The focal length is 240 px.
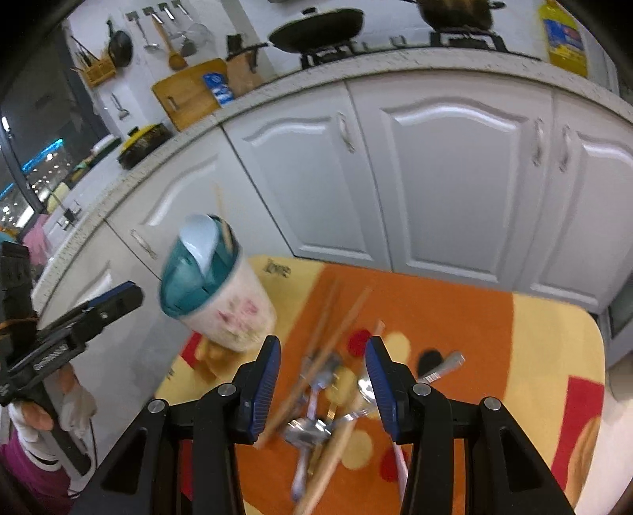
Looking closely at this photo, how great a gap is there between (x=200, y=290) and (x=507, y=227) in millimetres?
678

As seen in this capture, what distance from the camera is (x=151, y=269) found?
563 millimetres

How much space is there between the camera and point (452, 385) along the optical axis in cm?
19.6

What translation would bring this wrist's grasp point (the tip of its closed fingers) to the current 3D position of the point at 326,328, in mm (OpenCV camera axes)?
(8, 19, 161)

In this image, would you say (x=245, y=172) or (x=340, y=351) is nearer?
(x=340, y=351)

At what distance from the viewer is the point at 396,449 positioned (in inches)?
6.95

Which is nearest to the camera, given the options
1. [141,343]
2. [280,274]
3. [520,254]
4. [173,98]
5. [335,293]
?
[335,293]

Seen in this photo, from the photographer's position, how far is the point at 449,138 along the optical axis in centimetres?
39.5

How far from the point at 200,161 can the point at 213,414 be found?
0.762 m

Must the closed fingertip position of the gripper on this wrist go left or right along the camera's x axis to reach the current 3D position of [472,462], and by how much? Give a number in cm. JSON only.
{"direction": "right", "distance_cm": 4.8}

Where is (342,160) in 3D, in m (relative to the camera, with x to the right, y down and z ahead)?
(0.061, -0.319, 0.585)

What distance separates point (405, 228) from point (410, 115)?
13.44 inches

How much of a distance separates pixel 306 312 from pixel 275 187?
608mm

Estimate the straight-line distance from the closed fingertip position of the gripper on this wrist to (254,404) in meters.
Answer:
0.064

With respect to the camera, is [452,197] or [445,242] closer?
[452,197]

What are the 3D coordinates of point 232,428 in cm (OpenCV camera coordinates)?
(-2.6, 4.4, 6.0)

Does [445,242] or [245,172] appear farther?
[245,172]

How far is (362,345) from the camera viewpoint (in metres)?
0.259

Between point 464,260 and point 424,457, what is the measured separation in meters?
0.737

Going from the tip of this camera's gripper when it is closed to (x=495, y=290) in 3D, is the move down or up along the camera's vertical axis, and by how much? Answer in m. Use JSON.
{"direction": "up", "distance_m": 0.026}

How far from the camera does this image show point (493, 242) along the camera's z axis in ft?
1.757

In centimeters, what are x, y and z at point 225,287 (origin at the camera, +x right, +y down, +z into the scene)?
(-9.0, 0.6, 22.3)

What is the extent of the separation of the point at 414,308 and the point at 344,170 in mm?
480

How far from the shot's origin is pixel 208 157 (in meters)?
0.634

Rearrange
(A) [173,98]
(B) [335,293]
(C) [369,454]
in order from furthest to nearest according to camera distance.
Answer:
(A) [173,98], (B) [335,293], (C) [369,454]

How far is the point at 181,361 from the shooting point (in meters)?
0.331

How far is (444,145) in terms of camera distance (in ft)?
1.366
